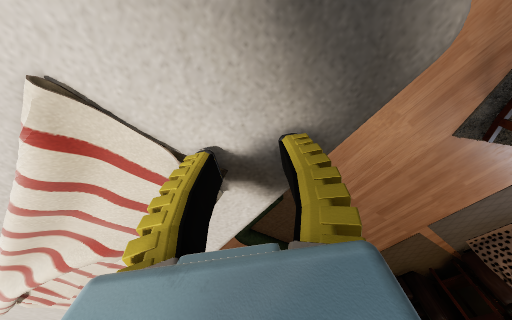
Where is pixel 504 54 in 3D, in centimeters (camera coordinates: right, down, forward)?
(123.8, -52.6, 95.0)

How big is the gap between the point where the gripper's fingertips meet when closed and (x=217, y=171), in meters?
0.024

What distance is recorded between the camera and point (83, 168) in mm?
145

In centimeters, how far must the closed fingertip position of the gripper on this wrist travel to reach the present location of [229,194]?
5.4

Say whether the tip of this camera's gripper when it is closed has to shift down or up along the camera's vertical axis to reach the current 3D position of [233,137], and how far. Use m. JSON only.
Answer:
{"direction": "up", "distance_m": 0.019}

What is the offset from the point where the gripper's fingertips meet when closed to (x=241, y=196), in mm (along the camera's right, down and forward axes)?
(-9, 33, 42)

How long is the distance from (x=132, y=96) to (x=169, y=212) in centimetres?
8.2

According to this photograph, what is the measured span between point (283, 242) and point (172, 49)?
178.3 centimetres

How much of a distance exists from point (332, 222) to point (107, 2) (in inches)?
5.59

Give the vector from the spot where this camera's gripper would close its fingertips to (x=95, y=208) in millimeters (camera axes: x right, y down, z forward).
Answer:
(-143, 43, 36)

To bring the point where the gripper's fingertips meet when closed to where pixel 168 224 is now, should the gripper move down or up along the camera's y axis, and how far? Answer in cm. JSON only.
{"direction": "down", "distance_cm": 2.6}

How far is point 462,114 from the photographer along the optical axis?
1142mm

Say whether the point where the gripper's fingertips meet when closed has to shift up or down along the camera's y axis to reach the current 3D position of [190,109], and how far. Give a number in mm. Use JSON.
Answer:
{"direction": "up", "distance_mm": 36}

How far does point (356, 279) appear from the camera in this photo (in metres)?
0.039

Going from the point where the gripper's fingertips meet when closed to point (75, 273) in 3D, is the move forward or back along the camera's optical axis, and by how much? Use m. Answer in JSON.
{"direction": "forward", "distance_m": 0.110}

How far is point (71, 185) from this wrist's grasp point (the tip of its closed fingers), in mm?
143

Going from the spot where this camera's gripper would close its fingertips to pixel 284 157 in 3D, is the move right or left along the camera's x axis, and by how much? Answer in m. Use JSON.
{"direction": "right", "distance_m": 0.023}

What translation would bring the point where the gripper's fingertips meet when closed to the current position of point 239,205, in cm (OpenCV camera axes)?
(-1.1, 4.4, 5.0)

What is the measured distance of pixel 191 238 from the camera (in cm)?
8.5

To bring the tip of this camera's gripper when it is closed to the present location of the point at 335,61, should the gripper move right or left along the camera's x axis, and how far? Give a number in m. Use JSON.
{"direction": "right", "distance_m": 0.053}
